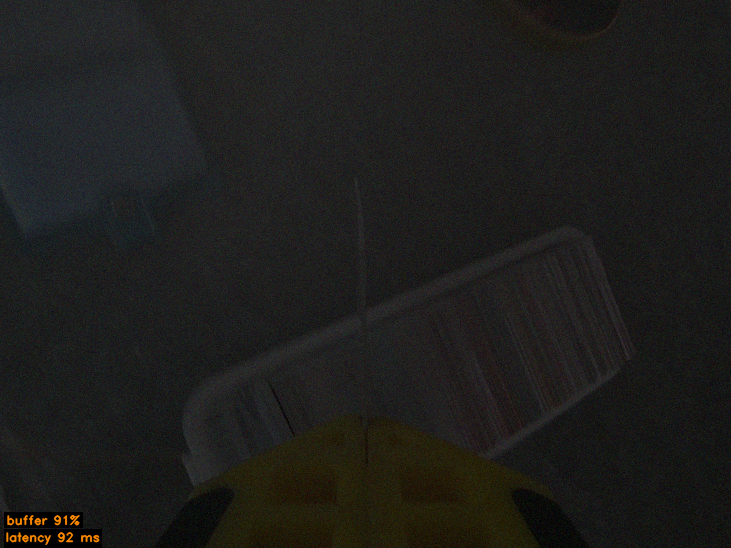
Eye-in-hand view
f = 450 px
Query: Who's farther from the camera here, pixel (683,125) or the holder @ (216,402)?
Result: pixel (683,125)
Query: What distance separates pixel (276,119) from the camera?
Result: 0.274 metres
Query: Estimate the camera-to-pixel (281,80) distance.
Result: 0.278 metres
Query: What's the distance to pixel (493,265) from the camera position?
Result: 0.272 metres
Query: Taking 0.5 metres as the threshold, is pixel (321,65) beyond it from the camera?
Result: no
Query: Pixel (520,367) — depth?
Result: 0.256 metres
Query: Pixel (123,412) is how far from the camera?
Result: 0.233 metres
